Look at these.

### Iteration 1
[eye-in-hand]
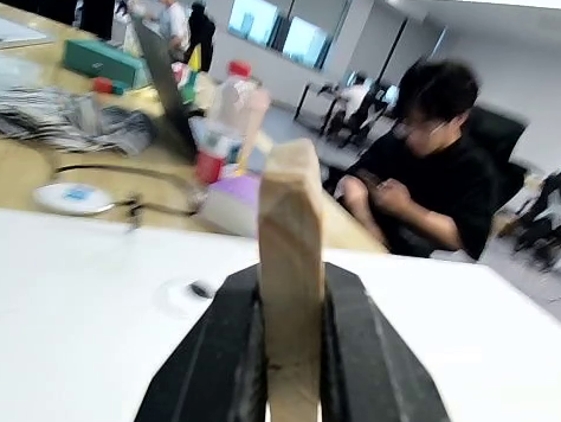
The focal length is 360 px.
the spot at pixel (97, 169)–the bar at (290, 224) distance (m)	0.53
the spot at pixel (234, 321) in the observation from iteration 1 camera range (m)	0.07

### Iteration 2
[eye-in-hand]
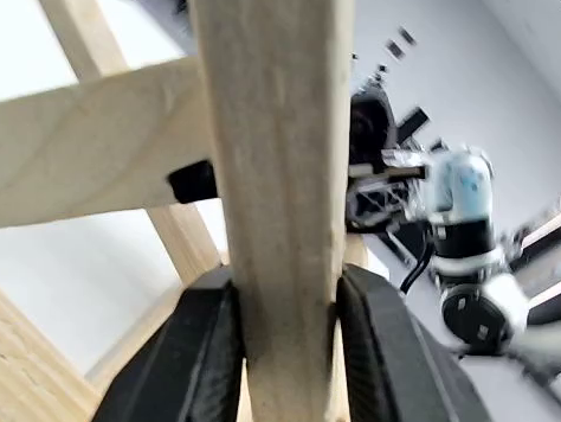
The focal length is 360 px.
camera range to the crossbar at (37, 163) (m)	0.11
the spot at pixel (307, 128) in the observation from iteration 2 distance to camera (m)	0.06
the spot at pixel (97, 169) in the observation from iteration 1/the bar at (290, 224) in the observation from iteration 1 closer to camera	bar at (290, 224) in the observation from iteration 1
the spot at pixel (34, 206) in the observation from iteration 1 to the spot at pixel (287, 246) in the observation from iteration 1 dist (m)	0.43
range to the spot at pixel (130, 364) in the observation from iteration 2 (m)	0.06
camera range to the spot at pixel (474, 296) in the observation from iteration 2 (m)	0.34
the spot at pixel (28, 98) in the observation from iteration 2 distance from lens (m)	0.10
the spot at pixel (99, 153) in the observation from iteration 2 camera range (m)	0.11
